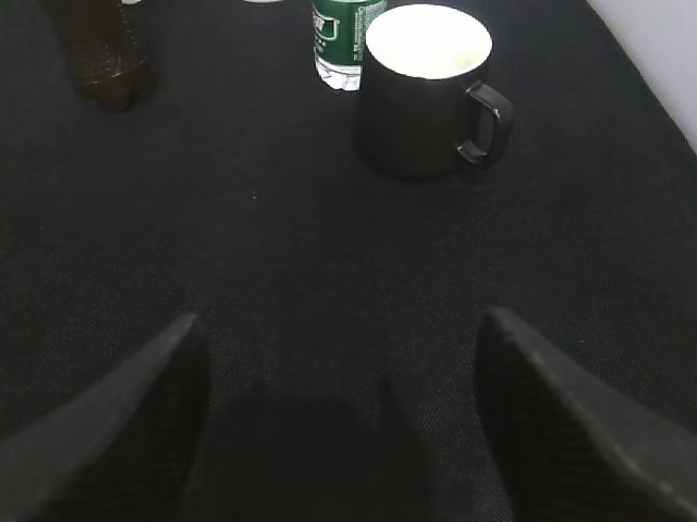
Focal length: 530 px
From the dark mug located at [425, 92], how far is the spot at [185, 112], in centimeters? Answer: My estimate is 18.7 cm.
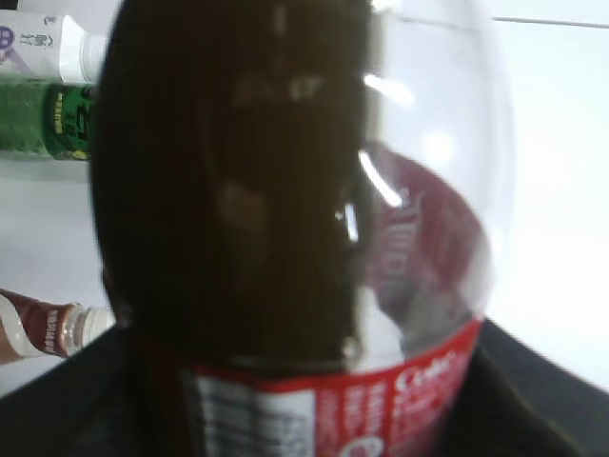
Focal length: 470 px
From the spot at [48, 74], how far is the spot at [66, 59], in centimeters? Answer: My estimate is 2.0 cm.
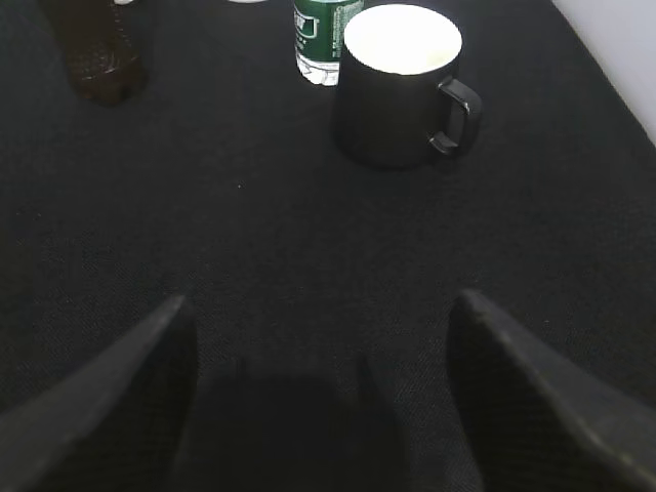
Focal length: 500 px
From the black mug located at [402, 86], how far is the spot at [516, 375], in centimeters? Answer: My estimate is 24.7 cm.
